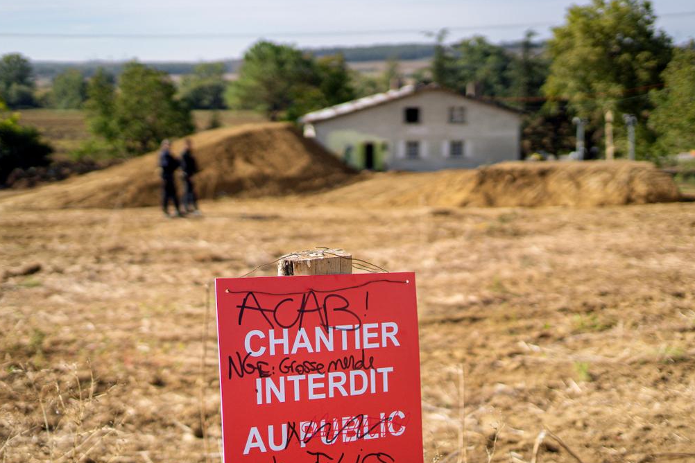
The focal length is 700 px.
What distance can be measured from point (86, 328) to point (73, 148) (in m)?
51.0

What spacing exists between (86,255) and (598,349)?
26.9 ft

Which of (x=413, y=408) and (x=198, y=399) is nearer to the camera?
(x=413, y=408)

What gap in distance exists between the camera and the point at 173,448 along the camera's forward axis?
4554 mm

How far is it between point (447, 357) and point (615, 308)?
2.46 m

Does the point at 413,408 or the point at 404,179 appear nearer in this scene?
the point at 413,408

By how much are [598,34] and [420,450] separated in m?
56.4

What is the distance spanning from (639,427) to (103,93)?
167 feet

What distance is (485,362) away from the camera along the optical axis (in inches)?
257

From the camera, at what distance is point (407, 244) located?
13251 mm

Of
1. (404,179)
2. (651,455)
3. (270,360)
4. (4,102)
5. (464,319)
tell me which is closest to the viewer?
(270,360)

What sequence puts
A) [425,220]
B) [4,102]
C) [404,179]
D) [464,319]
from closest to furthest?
1. [464,319]
2. [425,220]
3. [404,179]
4. [4,102]

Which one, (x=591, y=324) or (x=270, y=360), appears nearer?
(x=270, y=360)

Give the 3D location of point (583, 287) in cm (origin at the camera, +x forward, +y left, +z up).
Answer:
(905, -301, -73)

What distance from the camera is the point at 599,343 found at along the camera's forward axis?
6922 millimetres

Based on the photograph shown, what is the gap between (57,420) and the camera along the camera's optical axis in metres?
4.72

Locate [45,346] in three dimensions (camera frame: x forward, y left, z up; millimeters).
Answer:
(6268, 2791, -1065)

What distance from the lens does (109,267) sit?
10481 mm

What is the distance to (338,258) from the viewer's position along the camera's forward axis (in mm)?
2361

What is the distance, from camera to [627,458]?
14.8ft

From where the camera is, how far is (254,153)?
96.1ft

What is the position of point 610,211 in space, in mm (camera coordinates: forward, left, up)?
(17794, -6529, 493)

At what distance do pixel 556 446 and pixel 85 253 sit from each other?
29.7ft
